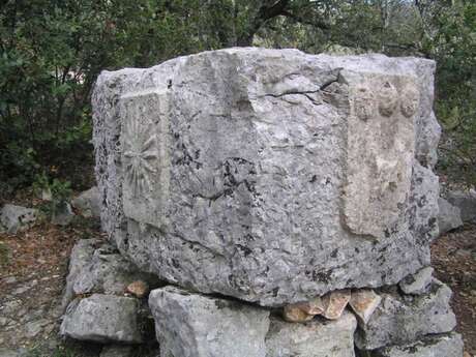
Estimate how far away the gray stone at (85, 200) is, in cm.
548.0
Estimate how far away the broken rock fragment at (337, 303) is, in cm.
302.1
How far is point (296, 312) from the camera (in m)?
2.97
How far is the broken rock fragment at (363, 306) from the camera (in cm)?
311.5
